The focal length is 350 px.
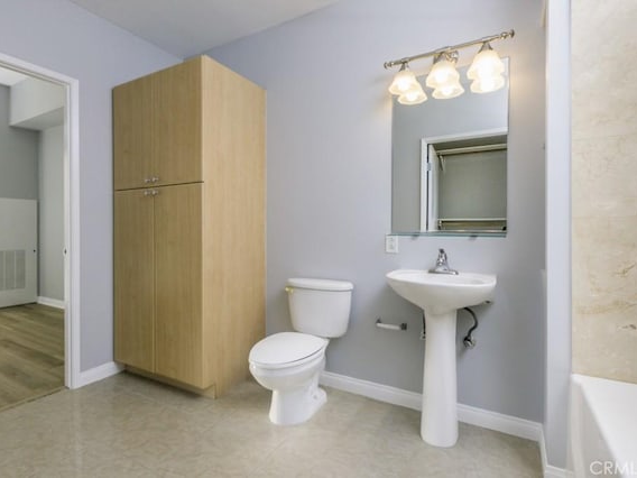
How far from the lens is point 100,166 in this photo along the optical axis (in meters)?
2.40

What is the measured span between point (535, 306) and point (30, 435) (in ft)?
8.67

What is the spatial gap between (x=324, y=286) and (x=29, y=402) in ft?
6.29

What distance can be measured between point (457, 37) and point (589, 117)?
90cm

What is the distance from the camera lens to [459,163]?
200cm

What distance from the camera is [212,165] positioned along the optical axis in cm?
212

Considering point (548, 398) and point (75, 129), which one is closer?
point (548, 398)

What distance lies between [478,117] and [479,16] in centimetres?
53

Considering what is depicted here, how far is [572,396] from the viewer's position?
54.4 inches

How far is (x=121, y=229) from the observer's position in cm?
244

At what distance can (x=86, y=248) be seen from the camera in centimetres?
233

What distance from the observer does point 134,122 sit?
7.73 ft

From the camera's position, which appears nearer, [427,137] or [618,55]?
[618,55]

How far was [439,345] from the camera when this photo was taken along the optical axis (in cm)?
180

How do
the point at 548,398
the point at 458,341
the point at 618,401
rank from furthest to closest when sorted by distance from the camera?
the point at 458,341 > the point at 548,398 > the point at 618,401

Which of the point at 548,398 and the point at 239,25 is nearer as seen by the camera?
the point at 548,398

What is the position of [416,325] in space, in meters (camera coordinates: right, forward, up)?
(0.57, 2.11, -0.51)

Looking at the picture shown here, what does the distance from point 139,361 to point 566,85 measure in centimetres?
278

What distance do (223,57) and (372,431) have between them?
282cm

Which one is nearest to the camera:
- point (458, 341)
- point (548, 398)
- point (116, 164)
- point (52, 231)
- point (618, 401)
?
point (618, 401)

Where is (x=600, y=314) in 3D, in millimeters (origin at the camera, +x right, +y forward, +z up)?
(1073, 1398, -289)

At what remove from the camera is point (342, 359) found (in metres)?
2.35

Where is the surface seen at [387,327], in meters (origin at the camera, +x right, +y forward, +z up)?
(0.41, 2.14, -0.53)
